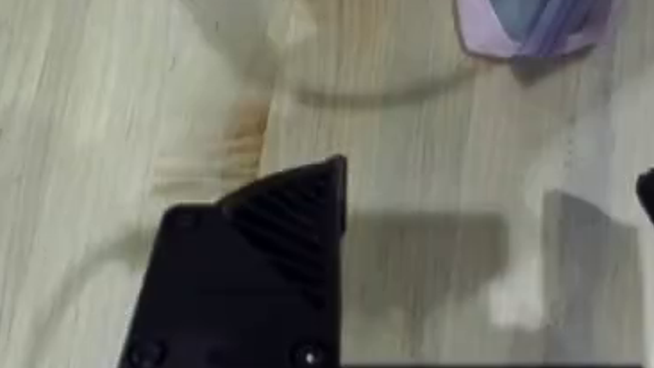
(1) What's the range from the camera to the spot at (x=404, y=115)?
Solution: 300 mm.
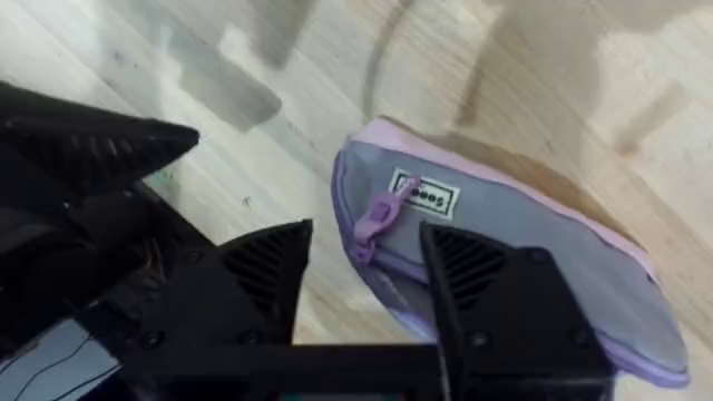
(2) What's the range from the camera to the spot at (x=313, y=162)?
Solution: 311 mm.
